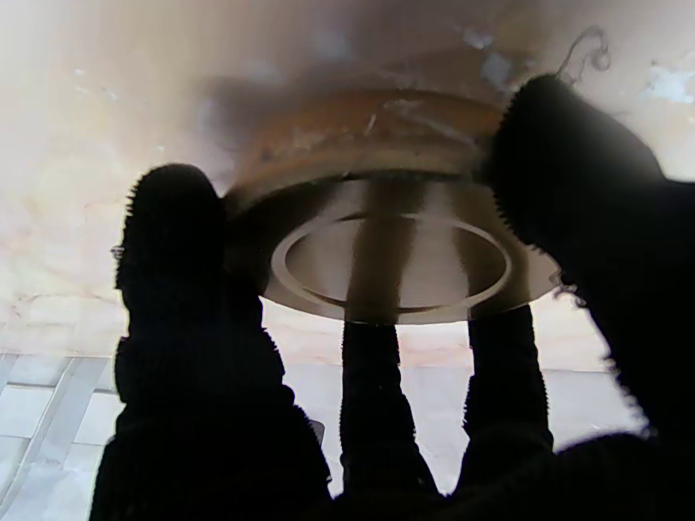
distance point (x=331, y=419) to point (x=495, y=427) (cm): 29
point (x=614, y=17) depth value (cm): 9
point (x=645, y=124) distance to camera (cm): 11
closest to lens, point (x=331, y=419) or point (x=230, y=134): point (x=230, y=134)
point (x=495, y=427) depth from viewpoint (cm): 13
